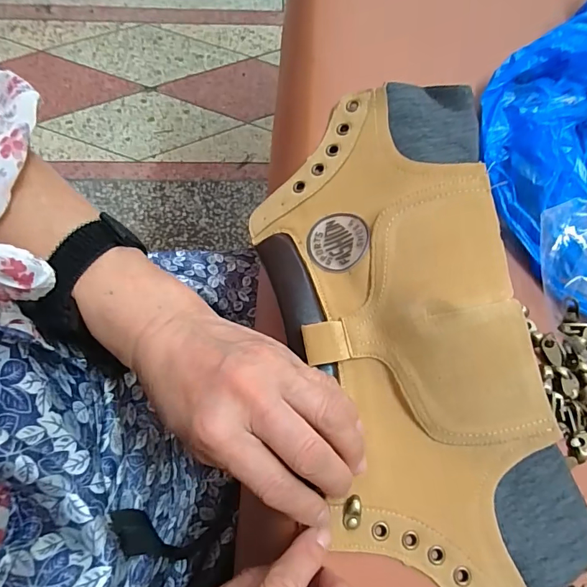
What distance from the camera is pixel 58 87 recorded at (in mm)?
1333

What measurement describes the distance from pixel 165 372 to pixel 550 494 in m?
0.217

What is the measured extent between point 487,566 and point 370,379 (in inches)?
4.56

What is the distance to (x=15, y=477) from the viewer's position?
0.157 meters

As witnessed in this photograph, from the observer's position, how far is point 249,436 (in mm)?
183

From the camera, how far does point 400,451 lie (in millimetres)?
233

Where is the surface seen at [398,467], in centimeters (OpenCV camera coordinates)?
(5.9, 9.9, 23.1)

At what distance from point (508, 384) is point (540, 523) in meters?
0.080

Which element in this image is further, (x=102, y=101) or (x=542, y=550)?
(x=102, y=101)

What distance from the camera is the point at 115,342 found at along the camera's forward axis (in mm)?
221

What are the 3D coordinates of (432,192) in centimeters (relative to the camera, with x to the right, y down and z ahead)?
(8.1, -5.8, 24.8)

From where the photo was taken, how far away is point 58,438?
18.8cm

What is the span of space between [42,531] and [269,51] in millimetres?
1544

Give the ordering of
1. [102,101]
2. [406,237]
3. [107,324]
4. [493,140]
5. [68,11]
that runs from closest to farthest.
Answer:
[107,324] < [406,237] < [493,140] < [102,101] < [68,11]

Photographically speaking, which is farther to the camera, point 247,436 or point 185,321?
point 185,321

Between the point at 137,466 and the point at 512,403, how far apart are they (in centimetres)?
23.5

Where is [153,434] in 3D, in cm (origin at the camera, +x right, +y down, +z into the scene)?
(-10.1, 10.3, 29.5)

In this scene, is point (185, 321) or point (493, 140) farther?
point (493, 140)

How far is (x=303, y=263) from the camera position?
0.850 ft

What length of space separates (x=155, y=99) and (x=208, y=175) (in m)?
0.333

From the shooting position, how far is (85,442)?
0.202 meters

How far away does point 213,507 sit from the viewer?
14.79 inches

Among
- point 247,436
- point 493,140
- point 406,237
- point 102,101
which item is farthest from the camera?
point 102,101
